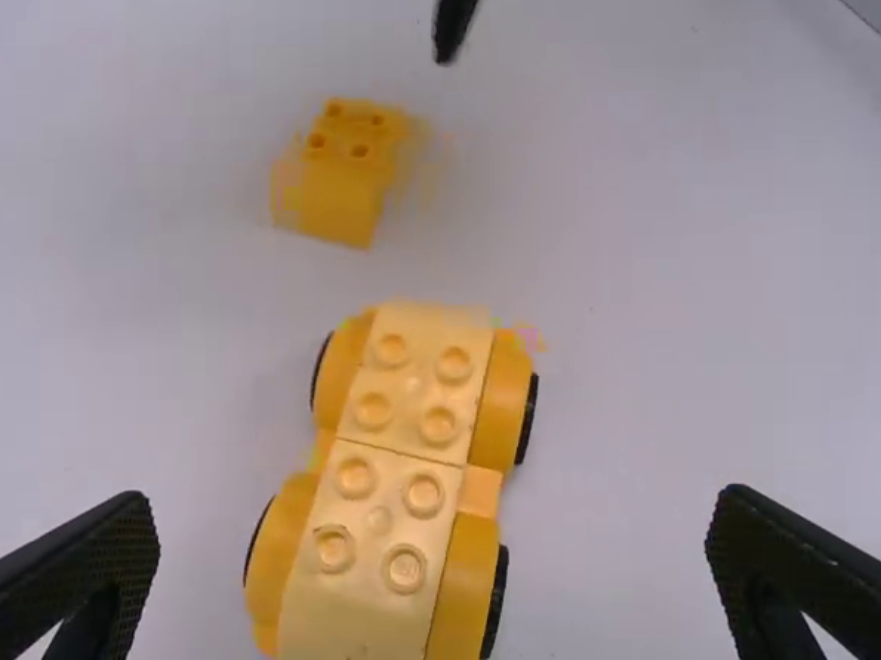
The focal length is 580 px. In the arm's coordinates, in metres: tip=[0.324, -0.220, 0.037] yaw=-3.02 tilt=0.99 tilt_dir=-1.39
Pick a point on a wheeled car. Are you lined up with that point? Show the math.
Wheeled car: pixel (388, 459)
Spot straight below the gripper: (447, 550)
Offset right in the picture: about -0.014 m
Offset up in the picture: about 0.020 m
Picture right, in the arm's axes = (cos(yaw), sin(yaw)) = (cos(-3.02), sin(-3.02)) = (-0.993, -0.121)
Picture up, in the arm's axes = (-sin(yaw), cos(yaw)) = (0.121, -0.993)
Move = offset right * picture right + offset up * picture up = -0.014 * (-0.993, -0.121) + 0.020 * (0.121, -0.993) = (0.016, -0.018) m
New position = tip + move = (0.324, -0.220) + (0.016, -0.018) = (0.340, -0.238) m
Length of the move = sqrt(0.016^2 + (-0.018)^2) = 0.024 m
Lined up (within 0.02 m)? 0.024 >= 0.02, so no
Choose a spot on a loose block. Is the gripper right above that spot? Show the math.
Loose block: pixel (338, 173)
Spot straight below the gripper: (447, 550)
Offset right in the picture: about -0.036 m
Offset up in the picture: about 0.123 m
Picture right, in the arm's axes = (cos(yaw), sin(yaw)) = (cos(-3.02), sin(-3.02)) = (-0.993, -0.121)
Picture up, in the arm's axes = (-sin(yaw), cos(yaw)) = (0.121, -0.993)
Move = offset right * picture right + offset up * picture up = -0.036 * (-0.993, -0.121) + 0.123 * (0.121, -0.993) = (0.051, -0.118) m
New position = tip + move = (0.324, -0.220) + (0.051, -0.118) = (0.375, -0.338) m
Length of the move = sqrt(0.051^2 + (-0.118)^2) = 0.129 m
Lined up (within 0.02 m)? 0.129 >= 0.02, so no
